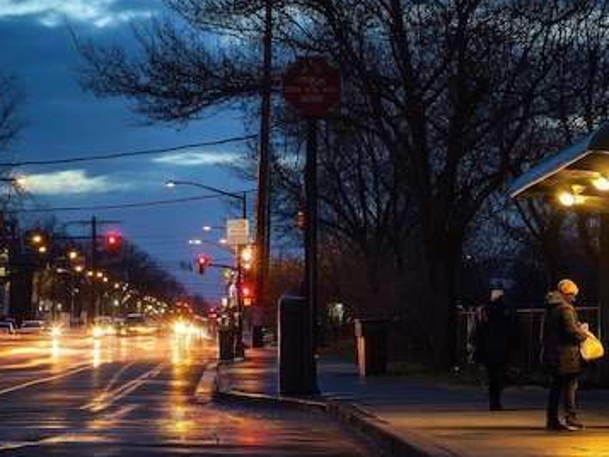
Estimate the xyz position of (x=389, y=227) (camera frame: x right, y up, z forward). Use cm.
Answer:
(330, 3, 5341)

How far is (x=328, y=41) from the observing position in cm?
2991

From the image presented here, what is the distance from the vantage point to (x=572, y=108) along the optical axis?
2932cm

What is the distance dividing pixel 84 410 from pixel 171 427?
11.0 ft

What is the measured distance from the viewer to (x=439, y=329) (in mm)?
32833

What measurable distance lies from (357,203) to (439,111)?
22.2 meters

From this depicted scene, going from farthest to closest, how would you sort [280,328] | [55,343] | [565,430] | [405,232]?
[55,343] → [405,232] → [280,328] → [565,430]

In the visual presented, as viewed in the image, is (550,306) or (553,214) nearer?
(550,306)

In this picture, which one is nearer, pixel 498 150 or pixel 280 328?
pixel 280 328

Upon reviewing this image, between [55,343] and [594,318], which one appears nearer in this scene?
[594,318]

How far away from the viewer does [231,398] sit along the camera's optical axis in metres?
24.9

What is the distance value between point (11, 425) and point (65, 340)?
60.9 m

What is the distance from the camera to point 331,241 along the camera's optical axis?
194 ft

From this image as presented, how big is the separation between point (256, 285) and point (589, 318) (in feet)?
67.3

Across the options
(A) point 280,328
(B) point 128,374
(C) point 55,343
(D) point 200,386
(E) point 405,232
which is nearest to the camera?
(A) point 280,328

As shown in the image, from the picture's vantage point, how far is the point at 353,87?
3308 centimetres

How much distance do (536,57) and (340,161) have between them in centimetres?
2159

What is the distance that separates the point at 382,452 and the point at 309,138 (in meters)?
8.99

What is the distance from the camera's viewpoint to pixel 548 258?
32.6 metres

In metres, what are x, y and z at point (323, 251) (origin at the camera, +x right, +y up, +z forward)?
(0.80, -0.98, 58.98)

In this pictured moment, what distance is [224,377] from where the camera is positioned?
31.4 meters

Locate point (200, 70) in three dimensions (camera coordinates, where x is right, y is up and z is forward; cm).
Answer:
(-223, 339, 2993)

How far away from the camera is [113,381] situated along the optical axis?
3081cm
